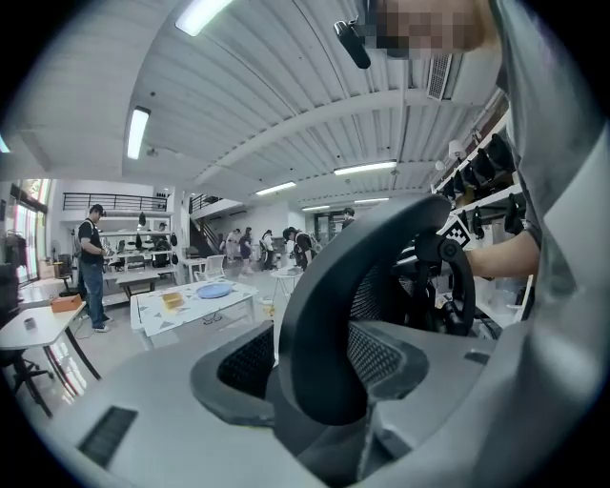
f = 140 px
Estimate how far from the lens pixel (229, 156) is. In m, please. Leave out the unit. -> 2.35
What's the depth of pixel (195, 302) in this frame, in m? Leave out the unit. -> 0.73
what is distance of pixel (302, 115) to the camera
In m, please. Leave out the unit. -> 1.56
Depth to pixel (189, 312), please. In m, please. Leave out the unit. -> 0.61
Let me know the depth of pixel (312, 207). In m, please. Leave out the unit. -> 5.27
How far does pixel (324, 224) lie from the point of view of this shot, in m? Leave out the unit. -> 5.30
